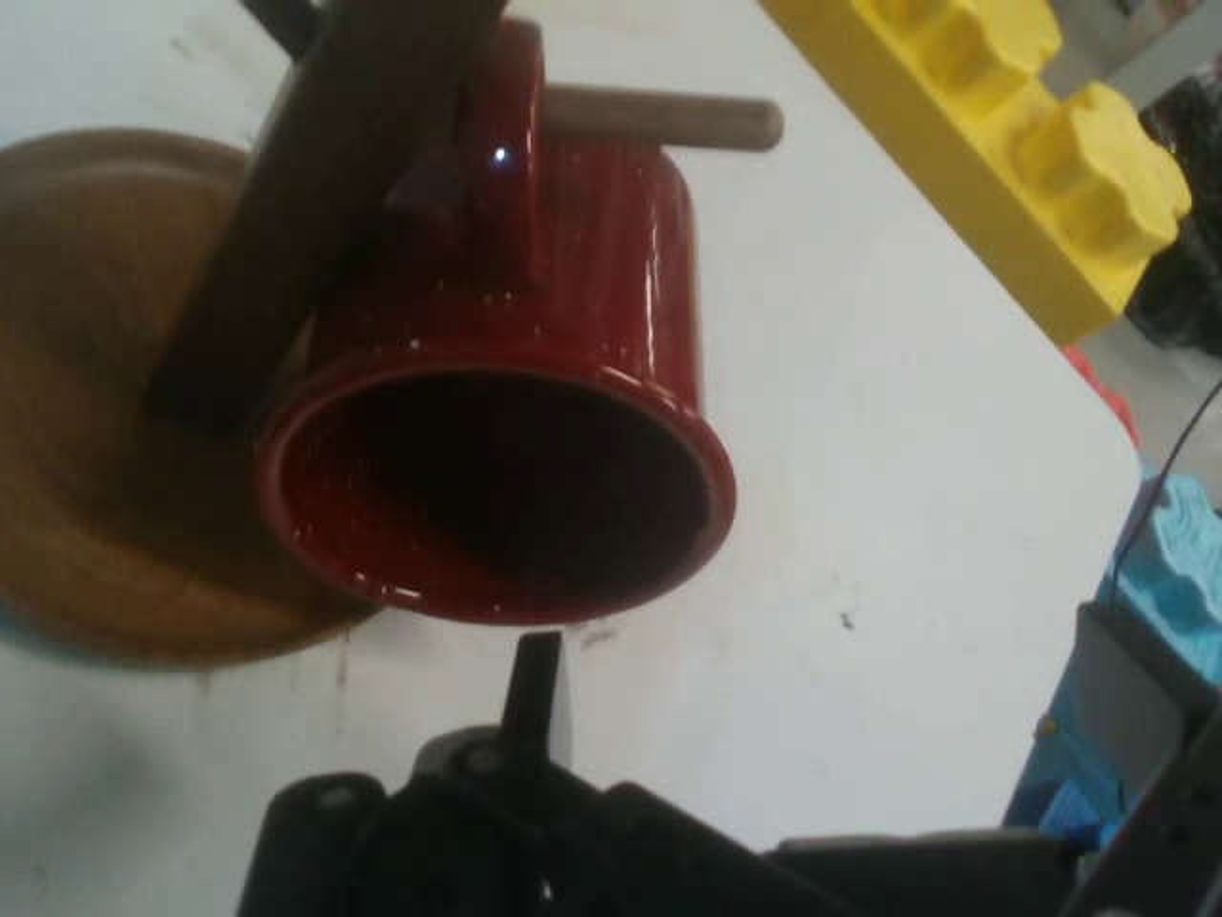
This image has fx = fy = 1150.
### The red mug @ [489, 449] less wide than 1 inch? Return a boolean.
false

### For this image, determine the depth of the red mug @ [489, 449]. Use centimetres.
31.1 centimetres

